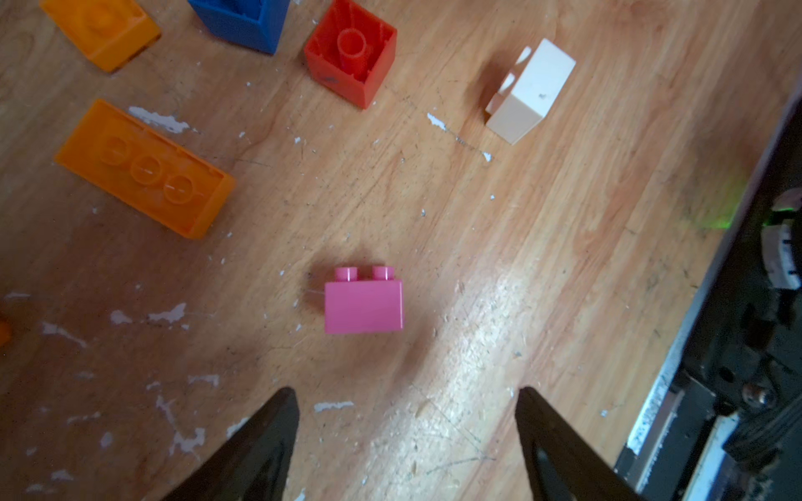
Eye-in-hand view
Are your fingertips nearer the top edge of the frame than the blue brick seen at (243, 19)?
No.
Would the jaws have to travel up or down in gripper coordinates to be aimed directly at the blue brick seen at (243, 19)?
For pointing at the blue brick seen at (243, 19), the required vertical shift in the gripper's frame is up.
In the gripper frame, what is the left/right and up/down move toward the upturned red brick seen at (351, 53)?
The move is 2.7 centimetres left and 10.4 centimetres up.
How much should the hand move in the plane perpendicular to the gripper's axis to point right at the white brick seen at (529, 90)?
The move is 5.7 centimetres right and 8.8 centimetres up.
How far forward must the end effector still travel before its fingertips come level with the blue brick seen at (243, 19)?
Approx. 9.1 centimetres.
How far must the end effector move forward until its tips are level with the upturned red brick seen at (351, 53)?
10.3 centimetres.
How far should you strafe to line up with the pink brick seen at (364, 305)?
I'd say 1.7 centimetres left.
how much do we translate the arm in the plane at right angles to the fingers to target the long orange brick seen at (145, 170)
11.7 centimetres left and 5.8 centimetres up to line up with the long orange brick seen at (145, 170).
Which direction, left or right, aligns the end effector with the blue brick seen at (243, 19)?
Looks like left.
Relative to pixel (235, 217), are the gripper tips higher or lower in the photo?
The gripper tips are lower in the photo.
